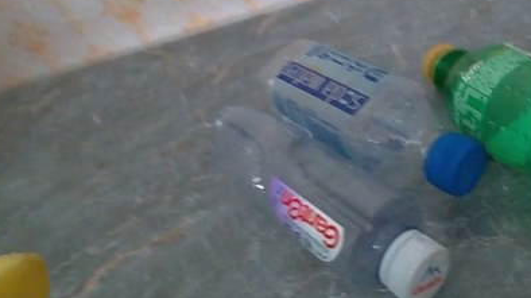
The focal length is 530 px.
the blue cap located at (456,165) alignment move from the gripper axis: right 7.3 cm; down 8.5 cm
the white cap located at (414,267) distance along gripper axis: 11.1 cm
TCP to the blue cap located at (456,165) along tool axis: 15.8 cm
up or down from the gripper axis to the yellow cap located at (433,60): down
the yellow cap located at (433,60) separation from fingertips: 27.7 cm
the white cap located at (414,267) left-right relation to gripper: right
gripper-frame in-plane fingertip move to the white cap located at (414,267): right 4.6 cm; down 10.9 cm
